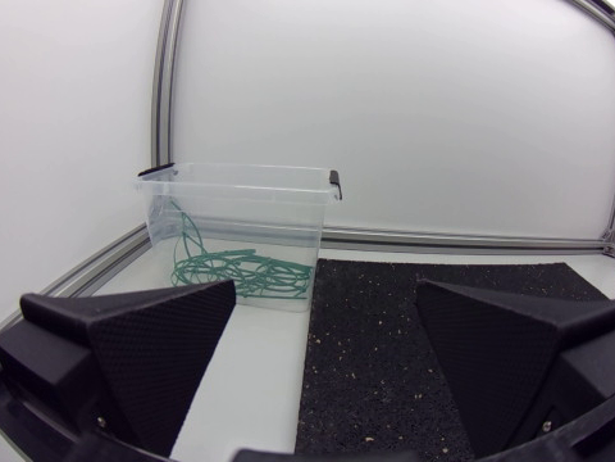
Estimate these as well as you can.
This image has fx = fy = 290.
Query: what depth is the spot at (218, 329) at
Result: From the look of it, the spot at (218, 329) is 0.094 metres from the camera.
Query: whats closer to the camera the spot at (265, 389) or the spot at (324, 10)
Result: Out of the spot at (265, 389) and the spot at (324, 10), closest to the camera is the spot at (265, 389).
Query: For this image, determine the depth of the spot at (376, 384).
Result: From the lens, the spot at (376, 384) is about 0.258 metres away.
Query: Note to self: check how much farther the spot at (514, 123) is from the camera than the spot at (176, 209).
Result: Seen from the camera, the spot at (514, 123) lies further off than the spot at (176, 209) by about 0.184 metres.
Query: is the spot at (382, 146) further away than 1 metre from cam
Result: no
